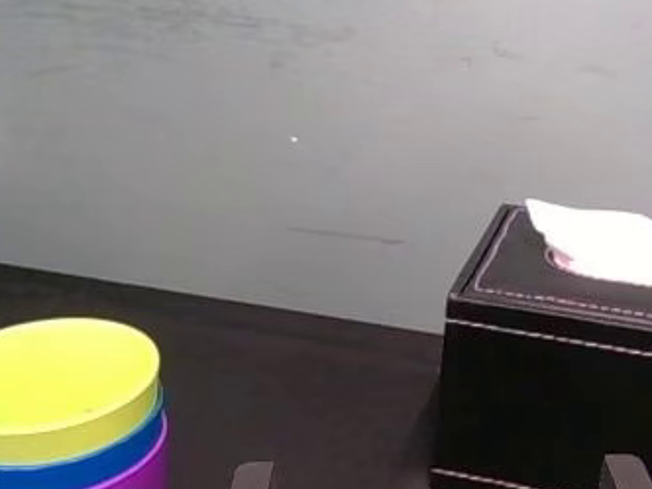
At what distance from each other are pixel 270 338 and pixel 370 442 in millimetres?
119

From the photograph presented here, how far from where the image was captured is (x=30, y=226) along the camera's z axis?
909 millimetres

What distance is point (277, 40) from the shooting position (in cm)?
72.3

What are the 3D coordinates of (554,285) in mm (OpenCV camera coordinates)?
(92, 17, 306)

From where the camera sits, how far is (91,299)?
51.2 cm

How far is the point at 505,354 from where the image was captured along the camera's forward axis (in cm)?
29.4

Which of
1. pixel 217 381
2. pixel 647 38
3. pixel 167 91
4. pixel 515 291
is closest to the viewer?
pixel 515 291

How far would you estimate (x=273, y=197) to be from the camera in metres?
0.779

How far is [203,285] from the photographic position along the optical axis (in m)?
0.847

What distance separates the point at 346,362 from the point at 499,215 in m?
0.121

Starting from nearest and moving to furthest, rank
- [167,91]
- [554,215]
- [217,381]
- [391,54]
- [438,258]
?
1. [554,215]
2. [217,381]
3. [391,54]
4. [438,258]
5. [167,91]

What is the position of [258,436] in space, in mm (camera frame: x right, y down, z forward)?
(-32, 93, 371)

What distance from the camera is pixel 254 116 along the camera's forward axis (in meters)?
0.756

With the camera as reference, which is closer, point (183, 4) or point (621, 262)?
point (621, 262)

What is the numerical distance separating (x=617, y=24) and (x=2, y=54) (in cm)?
60.6

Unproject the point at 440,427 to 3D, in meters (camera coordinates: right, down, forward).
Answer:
(0.049, 0.077, 0.319)

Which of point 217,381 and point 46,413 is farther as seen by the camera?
point 217,381

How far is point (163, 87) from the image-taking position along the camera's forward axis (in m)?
0.783

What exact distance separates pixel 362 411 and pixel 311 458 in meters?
0.047

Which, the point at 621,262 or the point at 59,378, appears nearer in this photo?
the point at 59,378

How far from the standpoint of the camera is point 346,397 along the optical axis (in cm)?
40.2

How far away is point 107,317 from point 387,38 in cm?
35.1

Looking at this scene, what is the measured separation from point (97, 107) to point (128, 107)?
1.48 inches
